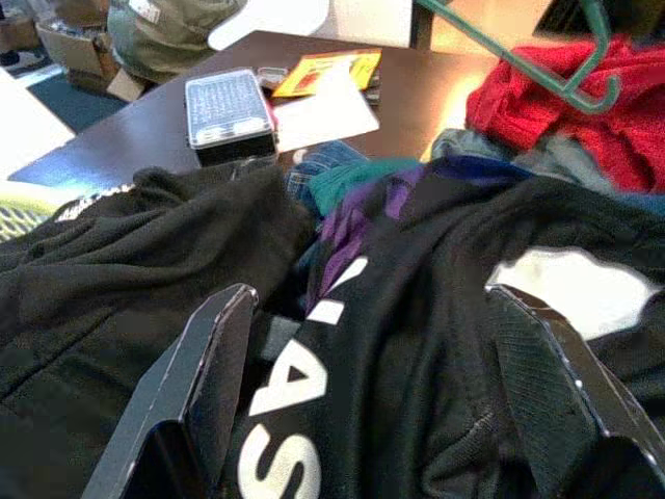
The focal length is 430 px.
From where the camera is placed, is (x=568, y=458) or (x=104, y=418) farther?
(x=104, y=418)

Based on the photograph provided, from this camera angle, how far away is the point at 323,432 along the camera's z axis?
0.16 m

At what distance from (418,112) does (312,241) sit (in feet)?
1.05

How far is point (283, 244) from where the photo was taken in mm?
274

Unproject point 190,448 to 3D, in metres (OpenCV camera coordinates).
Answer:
(-0.023, 0.033, 0.069)

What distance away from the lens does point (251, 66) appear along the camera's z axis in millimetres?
708

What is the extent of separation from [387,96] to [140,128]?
0.34 meters

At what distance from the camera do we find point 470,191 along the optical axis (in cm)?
21.6

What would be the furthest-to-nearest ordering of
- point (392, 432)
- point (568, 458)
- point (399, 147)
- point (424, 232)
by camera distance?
point (399, 147) → point (424, 232) → point (392, 432) → point (568, 458)

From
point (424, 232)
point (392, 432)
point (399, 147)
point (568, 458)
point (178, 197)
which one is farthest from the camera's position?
point (399, 147)

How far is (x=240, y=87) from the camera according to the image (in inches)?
21.72

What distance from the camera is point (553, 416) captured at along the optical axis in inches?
3.08

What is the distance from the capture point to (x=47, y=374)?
0.547 ft

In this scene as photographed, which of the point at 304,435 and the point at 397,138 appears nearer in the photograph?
the point at 304,435

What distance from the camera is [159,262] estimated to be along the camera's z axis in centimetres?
21.6

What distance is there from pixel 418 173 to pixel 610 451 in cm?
18.6

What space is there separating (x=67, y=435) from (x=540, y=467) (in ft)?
0.54

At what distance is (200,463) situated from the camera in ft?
0.23

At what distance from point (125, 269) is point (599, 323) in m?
0.21

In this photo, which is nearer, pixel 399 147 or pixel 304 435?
pixel 304 435

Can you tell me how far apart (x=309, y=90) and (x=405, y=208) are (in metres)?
0.45

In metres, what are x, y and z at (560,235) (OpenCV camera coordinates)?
(0.109, -0.006, 0.202)

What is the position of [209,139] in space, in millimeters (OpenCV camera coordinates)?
(-139, -120, 471)
